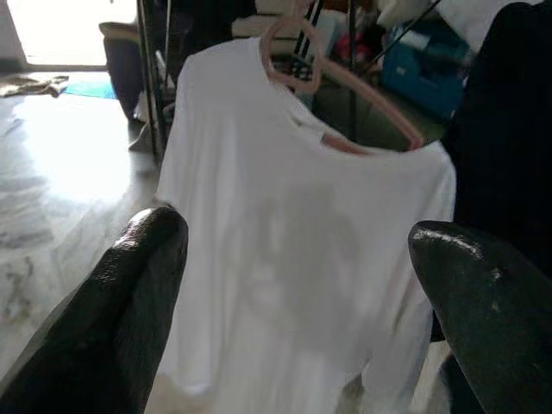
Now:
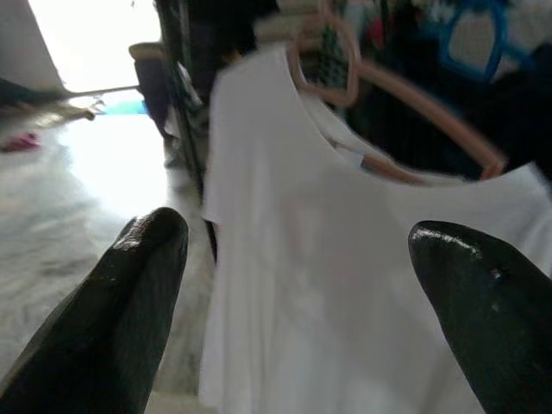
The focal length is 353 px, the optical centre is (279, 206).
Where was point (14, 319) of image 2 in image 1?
out of view
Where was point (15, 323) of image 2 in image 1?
out of view
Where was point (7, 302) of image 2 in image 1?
out of view
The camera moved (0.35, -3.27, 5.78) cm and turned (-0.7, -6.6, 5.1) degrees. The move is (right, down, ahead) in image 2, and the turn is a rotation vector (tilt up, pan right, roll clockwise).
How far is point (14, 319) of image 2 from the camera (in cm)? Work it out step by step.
Match in image 1: out of view, so can't triangulate
Depth ≈ 93.4 cm
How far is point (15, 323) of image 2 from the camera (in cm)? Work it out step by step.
Match in image 1: out of view, so can't triangulate
Depth ≈ 92.7 cm
